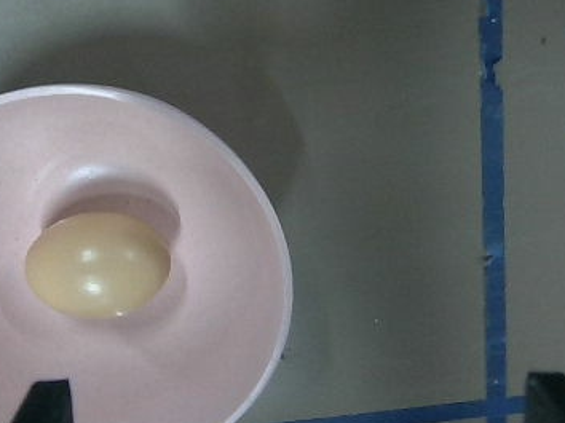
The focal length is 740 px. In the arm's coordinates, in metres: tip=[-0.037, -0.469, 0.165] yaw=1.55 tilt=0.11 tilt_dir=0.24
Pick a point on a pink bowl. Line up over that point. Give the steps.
Pink bowl: pixel (161, 375)
Spot straight below the gripper: (264, 231)
Error right in the image ≈ -0.041 m
Error up in the image ≈ -0.075 m
Image right, in the arm's axes = (cos(yaw), sin(yaw)) = (cos(1.55), sin(1.55)) = (0.021, 1.000)
Image up, in the arm's axes = (-sin(yaw), cos(yaw)) = (-1.000, 0.021)
Move = error right × image right + error up × image up = -0.041 × (0.021, 1.000) + (-0.075) × (-1.000, 0.021) = (0.074, -0.043) m
Target = tip + move = (-0.037, -0.469) + (0.074, -0.043) = (0.037, -0.512) m
Distance to move = √(0.074² + (-0.043)²) = 0.086 m
Lined up before moving (within 0.02 m)? 0.086 ≥ 0.02, so no
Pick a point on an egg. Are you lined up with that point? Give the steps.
Egg: pixel (94, 264)
Spot straight below the gripper: (264, 231)
Error right in the image ≈ -0.066 m
Error up in the image ≈ -0.022 m
Image right, in the arm's axes = (cos(yaw), sin(yaw)) = (cos(1.55), sin(1.55)) = (0.021, 1.000)
Image up, in the arm's axes = (-sin(yaw), cos(yaw)) = (-1.000, 0.021)
Move = error right × image right + error up × image up = -0.066 × (0.021, 1.000) + (-0.022) × (-1.000, 0.021) = (0.021, -0.066) m
Target = tip + move = (-0.037, -0.469) + (0.021, -0.066) = (-0.016, -0.535) m
Distance to move = √(0.021² + (-0.066)²) = 0.069 m
Lined up (within 0.02 m)? 0.069 ≥ 0.02, so no
